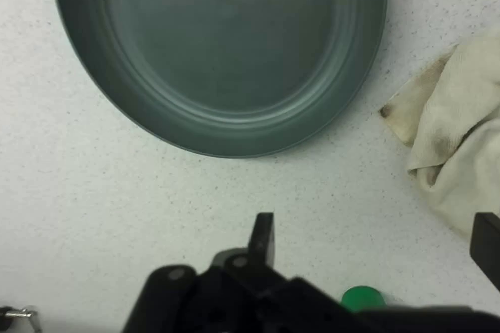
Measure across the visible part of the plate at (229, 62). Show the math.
Physical span ~ 22.9 cm
Edges: (90, 77), (365, 77)
Span in pixels = 365 - 90 = 275 px
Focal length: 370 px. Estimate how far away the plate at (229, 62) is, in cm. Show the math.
Distance from the camera = focal length * physical span / span in pixels = 370 * 22.9 / 275 = 30.8 cm
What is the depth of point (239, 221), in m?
0.412
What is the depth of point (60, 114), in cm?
36.3
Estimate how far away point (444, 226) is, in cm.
40.4
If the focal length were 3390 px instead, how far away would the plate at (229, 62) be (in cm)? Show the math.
Distance from the camera = focal length * physical span / span in pixels = 3390 * 22.9 / 275 = 282.3 cm
